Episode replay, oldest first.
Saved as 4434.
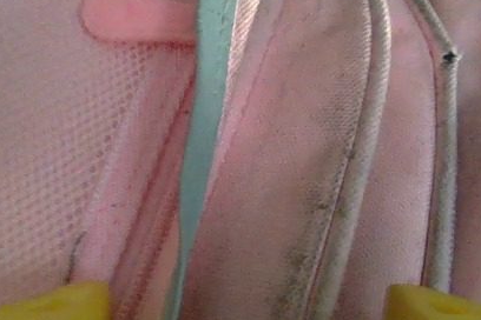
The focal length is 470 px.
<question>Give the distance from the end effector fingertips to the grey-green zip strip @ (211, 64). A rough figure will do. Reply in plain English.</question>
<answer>It measures 5cm.</answer>
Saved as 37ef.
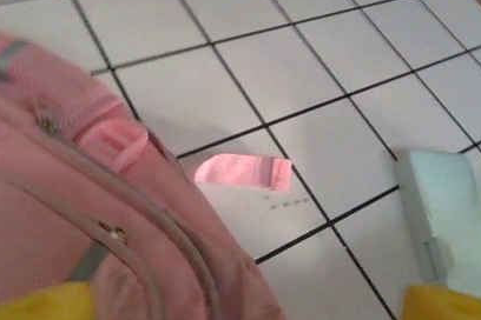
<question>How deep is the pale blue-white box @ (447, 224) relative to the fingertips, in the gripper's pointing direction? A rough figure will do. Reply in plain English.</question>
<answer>It's 24cm.</answer>
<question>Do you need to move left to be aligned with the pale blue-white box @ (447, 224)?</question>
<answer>no</answer>
